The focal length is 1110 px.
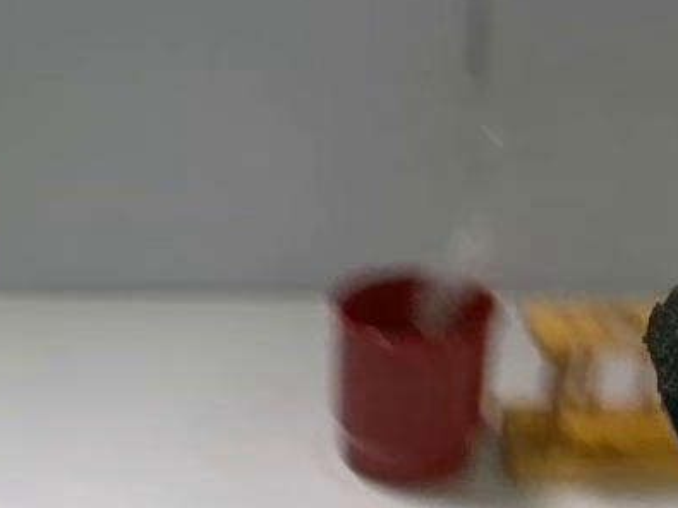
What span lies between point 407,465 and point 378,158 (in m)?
0.242

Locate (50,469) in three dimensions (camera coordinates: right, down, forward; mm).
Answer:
(-152, 113, 564)

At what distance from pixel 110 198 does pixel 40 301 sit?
8.7 centimetres

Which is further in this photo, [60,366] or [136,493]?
[60,366]

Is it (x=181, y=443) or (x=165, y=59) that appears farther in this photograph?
(x=165, y=59)

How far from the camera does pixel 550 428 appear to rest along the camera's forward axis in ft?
1.893

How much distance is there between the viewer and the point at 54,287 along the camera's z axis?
77.4cm

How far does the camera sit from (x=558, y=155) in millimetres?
736

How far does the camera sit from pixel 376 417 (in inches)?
21.92

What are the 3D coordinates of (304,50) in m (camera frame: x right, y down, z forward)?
(-0.024, -0.125, 0.705)

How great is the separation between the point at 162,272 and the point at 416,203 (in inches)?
7.02

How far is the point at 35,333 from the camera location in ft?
2.313

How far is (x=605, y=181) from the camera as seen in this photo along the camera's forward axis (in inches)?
29.26

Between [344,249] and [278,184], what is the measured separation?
0.210ft

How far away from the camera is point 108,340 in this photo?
2.280 ft

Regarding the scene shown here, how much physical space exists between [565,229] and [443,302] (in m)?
0.198

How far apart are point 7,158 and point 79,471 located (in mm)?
266

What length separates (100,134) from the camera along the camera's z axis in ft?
2.390

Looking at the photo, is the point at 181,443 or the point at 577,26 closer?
the point at 181,443

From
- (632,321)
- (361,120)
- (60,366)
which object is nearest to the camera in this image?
(632,321)

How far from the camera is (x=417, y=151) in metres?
0.735

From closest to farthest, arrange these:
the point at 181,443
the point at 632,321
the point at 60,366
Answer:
1. the point at 632,321
2. the point at 181,443
3. the point at 60,366

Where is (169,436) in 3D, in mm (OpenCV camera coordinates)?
(-93, 99, 593)
